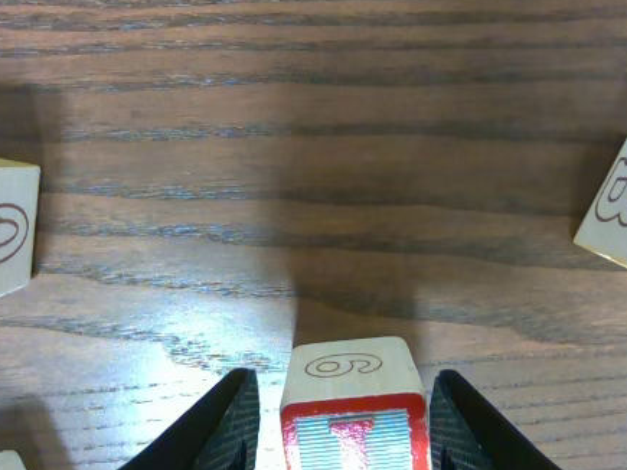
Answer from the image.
1. Does the camera see the point at 131,374 from a shorter distance than the point at 598,225?
a: Yes b: No
b: No
2. How far into the scene is the point at 467,309, counting from the camera?
a: 78 mm b: 120 mm c: 32 mm d: 50 mm
b: 120 mm
3. Looking at this photo, what's the depth of the point at 565,205?
a: 114 mm b: 203 mm
a: 114 mm
4. How far is the point at 98,179 from the point at 467,309?
a: 342 mm b: 184 mm c: 99 mm
c: 99 mm
5. What is the distance between the camera and the point at 98,179?
a: 118 mm b: 15 mm c: 60 mm d: 30 mm
a: 118 mm
